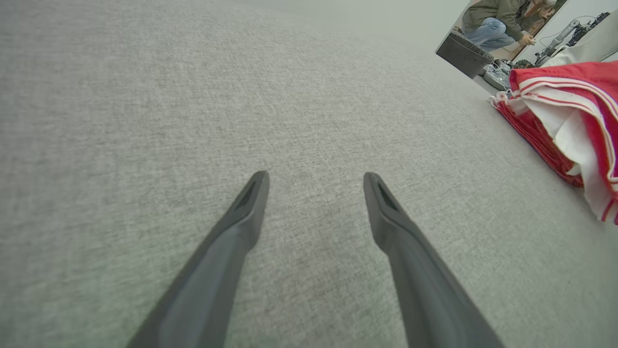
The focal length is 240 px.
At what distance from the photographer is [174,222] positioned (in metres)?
0.09

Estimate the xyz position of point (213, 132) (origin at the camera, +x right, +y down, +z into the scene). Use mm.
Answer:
(-49, -17, 121)

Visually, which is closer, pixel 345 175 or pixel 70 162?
pixel 70 162

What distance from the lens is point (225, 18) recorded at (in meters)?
0.21

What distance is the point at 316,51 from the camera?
0.738ft

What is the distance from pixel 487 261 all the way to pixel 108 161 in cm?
20.4

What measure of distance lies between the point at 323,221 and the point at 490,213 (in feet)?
0.45

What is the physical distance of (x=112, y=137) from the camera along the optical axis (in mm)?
101

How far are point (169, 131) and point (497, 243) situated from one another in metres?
0.21

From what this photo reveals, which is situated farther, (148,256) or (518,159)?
(518,159)

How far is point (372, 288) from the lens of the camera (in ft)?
0.34

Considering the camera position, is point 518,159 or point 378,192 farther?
point 518,159

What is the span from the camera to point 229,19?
213mm

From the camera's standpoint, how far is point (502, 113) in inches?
12.62

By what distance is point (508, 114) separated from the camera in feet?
1.02

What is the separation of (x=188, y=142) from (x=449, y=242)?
0.498ft

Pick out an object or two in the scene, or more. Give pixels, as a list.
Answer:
- garment [579, 97]

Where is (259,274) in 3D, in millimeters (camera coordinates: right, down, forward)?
(-19, 41, 89)
